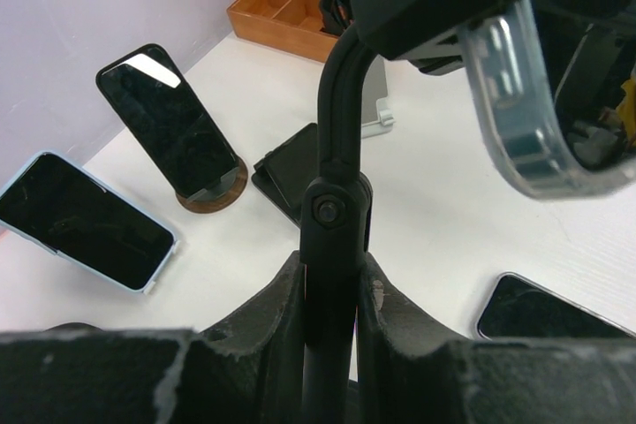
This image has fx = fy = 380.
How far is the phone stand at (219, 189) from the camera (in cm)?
45.0
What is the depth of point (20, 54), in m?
0.43
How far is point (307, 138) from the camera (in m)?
0.37
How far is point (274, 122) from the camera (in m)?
0.52
